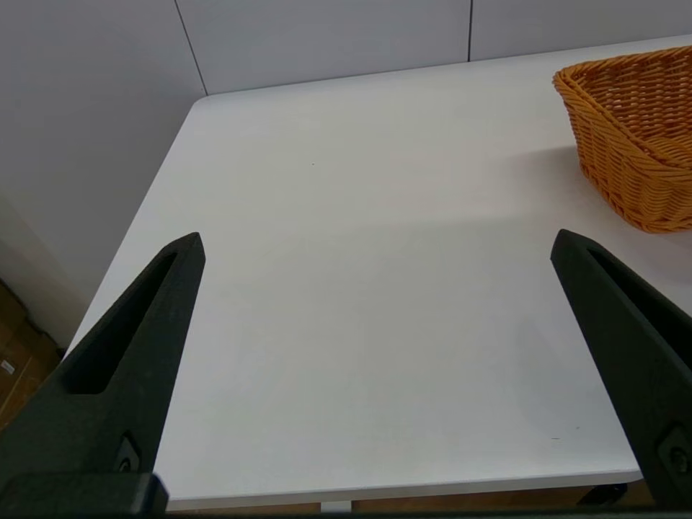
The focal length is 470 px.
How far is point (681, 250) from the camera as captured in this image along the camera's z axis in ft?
1.244

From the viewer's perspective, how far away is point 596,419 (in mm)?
286

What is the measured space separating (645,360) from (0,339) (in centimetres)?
123.7

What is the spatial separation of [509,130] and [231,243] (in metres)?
0.340

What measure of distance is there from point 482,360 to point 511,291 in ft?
0.234

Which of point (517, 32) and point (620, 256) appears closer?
point (620, 256)

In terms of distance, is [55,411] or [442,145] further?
[442,145]

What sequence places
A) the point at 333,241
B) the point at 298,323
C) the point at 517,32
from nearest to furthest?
the point at 298,323 < the point at 333,241 < the point at 517,32

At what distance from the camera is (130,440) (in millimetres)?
73

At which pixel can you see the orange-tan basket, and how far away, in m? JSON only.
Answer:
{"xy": [690, 137], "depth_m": 0.490}

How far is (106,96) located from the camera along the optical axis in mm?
697

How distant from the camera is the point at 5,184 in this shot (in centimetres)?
80.6

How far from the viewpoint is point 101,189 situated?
2.669 ft

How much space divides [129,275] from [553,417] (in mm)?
369

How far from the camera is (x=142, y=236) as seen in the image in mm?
469

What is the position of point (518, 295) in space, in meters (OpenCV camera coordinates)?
(0.136, 0.028, 0.364)

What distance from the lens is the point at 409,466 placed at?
0.278m

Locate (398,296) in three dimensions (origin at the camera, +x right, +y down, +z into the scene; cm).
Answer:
(4.2, 3.0, 37.6)
